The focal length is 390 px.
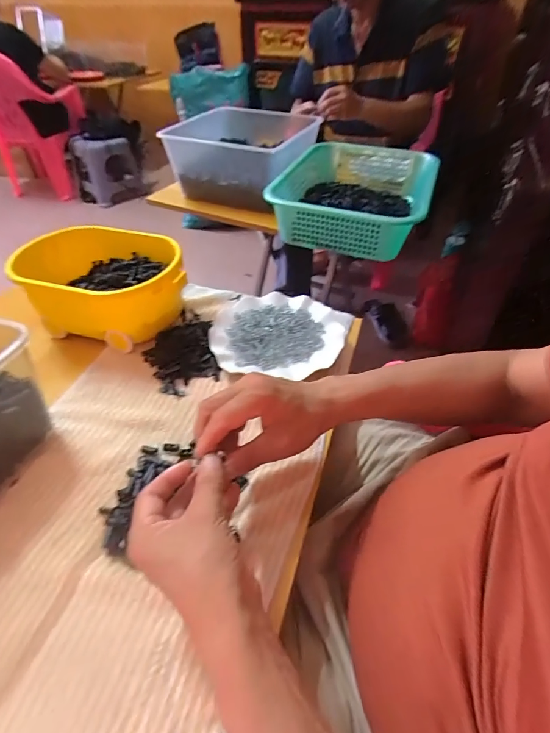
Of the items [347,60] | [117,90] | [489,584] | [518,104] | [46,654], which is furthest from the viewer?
[117,90]

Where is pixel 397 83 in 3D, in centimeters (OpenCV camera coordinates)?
(40.2, -92.7, 126.9)

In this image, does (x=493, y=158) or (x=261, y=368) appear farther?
(x=493, y=158)

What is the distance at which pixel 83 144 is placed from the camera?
6.663 ft

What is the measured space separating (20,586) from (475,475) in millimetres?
397

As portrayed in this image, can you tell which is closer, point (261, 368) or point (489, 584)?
point (489, 584)

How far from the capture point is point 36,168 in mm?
2229

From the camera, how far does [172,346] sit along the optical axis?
54.3 cm

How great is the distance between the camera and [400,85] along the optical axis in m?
1.285

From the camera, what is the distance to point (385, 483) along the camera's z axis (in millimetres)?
444

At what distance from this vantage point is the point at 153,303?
514 mm

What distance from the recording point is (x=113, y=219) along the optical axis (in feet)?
7.564

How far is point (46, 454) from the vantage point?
430mm

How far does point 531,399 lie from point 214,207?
76.0 centimetres

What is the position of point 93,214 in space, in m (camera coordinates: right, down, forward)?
(-1.046, -0.877, 2.236)

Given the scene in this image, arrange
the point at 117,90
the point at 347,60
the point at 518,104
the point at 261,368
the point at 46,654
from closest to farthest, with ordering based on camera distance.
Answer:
the point at 46,654 < the point at 261,368 < the point at 518,104 < the point at 347,60 < the point at 117,90

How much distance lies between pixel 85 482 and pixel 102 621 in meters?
0.137

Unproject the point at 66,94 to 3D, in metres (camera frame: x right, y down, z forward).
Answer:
(-0.997, -1.301, 1.857)

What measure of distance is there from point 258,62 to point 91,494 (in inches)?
73.06

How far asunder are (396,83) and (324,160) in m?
0.573

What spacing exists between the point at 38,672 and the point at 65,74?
7.961 feet

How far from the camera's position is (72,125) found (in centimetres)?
201.9

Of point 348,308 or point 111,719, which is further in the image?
point 348,308
